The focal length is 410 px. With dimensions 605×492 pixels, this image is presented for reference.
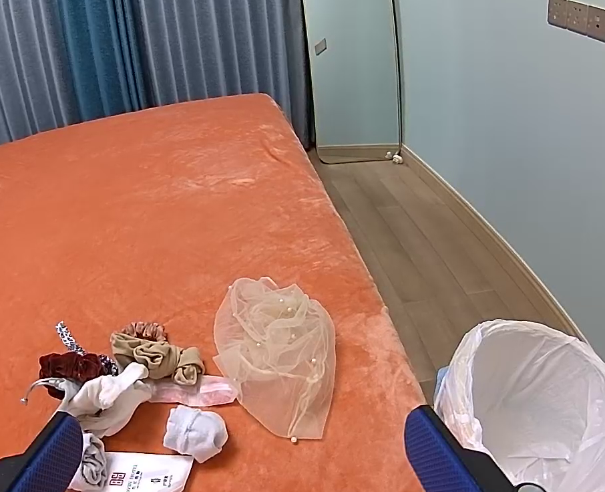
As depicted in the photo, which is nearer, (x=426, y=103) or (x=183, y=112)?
(x=183, y=112)

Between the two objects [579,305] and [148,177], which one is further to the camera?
[579,305]

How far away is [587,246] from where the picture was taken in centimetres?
100.8

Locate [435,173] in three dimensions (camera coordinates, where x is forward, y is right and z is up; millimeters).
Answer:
(1922, 654, 360)

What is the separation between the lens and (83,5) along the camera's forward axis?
155.8 cm

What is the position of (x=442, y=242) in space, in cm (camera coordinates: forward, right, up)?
(155.5, 55.0, 2.1)

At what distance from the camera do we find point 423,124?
6.447ft

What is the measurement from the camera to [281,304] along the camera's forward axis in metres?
0.465

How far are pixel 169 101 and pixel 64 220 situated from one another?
1.344 m

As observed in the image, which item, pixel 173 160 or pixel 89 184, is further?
pixel 173 160

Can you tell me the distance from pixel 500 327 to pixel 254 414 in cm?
31.2

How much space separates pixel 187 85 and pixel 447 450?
6.904ft

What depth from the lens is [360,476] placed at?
33.7 centimetres

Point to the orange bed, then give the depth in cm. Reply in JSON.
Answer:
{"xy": [105, 232], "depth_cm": 72.1}

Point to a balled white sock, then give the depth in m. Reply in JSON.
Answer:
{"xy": [195, 432], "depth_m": 0.336}

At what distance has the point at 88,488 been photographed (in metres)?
0.294

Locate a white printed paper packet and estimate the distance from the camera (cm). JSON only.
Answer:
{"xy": [139, 480], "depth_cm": 31.7}

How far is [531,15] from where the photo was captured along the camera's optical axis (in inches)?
40.24

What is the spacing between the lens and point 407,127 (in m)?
2.147

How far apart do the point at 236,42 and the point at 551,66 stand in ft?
4.725

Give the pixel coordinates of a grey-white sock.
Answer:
[92, 460]

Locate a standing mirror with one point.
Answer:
(352, 33)
